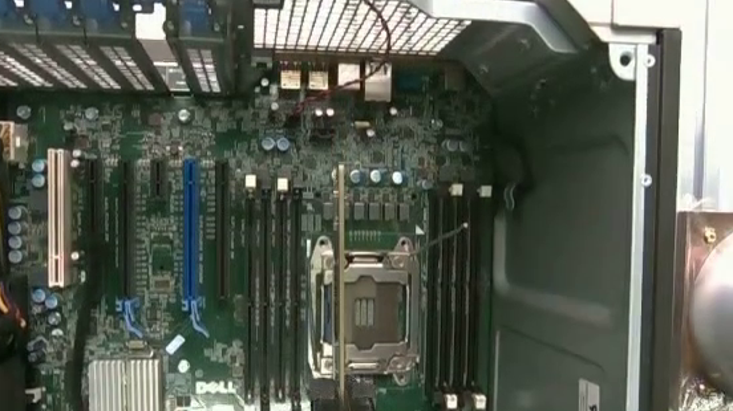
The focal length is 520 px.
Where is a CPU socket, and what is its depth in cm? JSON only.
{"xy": [381, 277], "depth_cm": 35.4}
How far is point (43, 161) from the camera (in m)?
0.33
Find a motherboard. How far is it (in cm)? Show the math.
Location: (207, 204)
Endpoints: (31, 300), (451, 258)
Size in the image = √((451 - 31)² + (300 - 258)²) = 422 px
Real size ≈ 27.7 cm
Distance = focal length · real size / size in the image = 520 · 27.7 / 422 = 34.1 cm
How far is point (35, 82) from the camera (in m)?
0.31
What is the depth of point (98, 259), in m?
0.33
